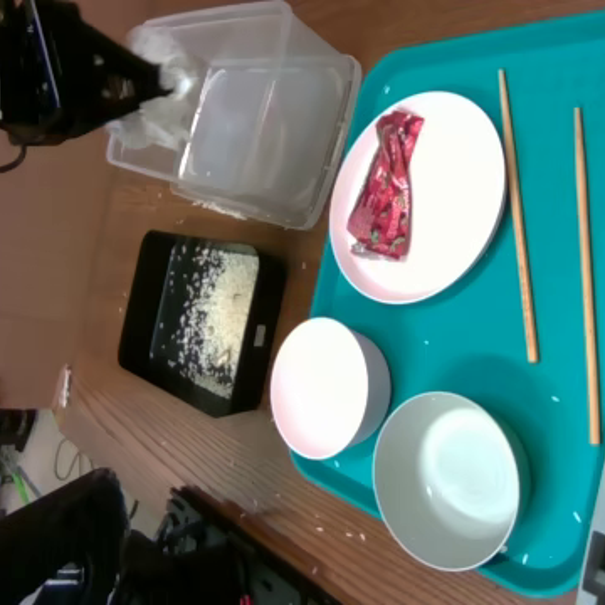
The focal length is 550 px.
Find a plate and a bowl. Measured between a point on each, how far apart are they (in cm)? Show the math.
Plate: pixel (457, 160), depth: about 45.6 cm
Bowl: pixel (449, 459), depth: about 41.9 cm
Gap in the image plane: about 23.9 cm
Depth gap = 45.6 - 41.9 = 3.7 cm
Total distance = sqrt(gap in the image plane^2 + depth gap^2) = sqrt(23.9^2 + 3.7^2) = 24.2 cm
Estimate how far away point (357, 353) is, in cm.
47.5
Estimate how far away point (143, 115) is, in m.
0.413
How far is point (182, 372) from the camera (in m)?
0.685
